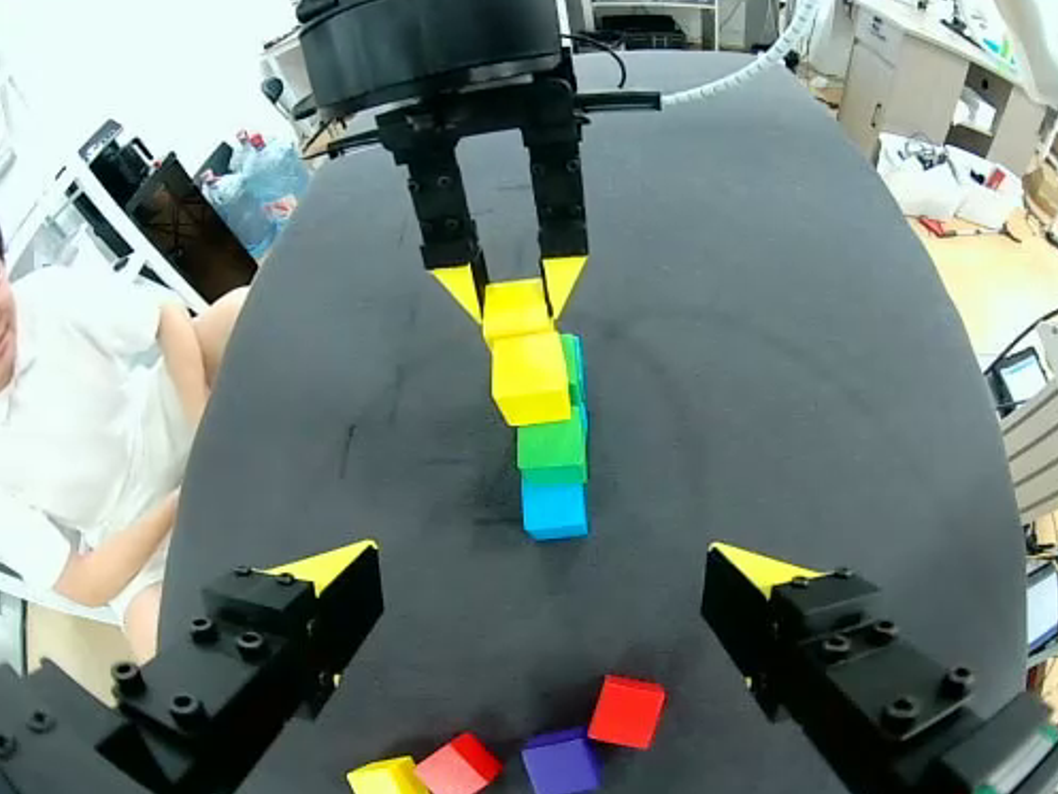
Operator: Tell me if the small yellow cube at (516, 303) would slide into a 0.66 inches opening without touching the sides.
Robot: No.
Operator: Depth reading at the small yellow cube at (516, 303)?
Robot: The camera is 8.2 inches from the small yellow cube at (516, 303).
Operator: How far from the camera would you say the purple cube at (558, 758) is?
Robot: It's 6.1 inches away.
